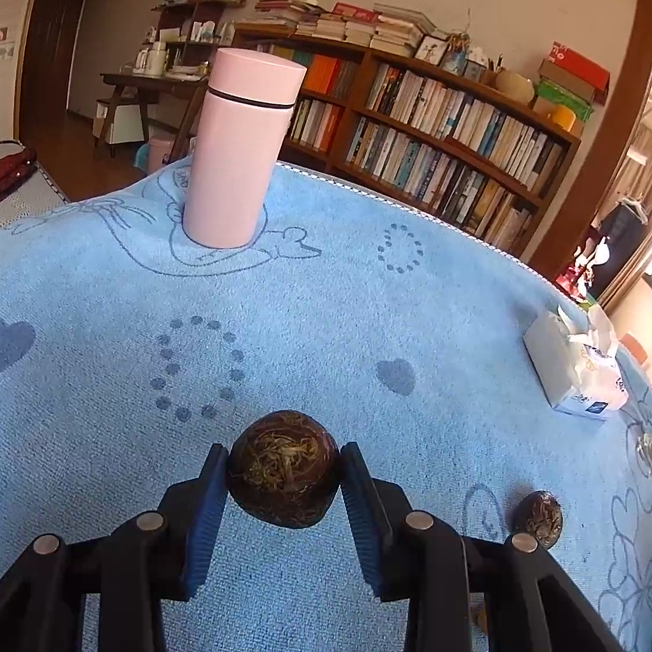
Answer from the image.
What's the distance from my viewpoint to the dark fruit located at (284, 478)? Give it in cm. 11.2 cm
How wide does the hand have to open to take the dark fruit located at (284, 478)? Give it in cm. 3.9 cm
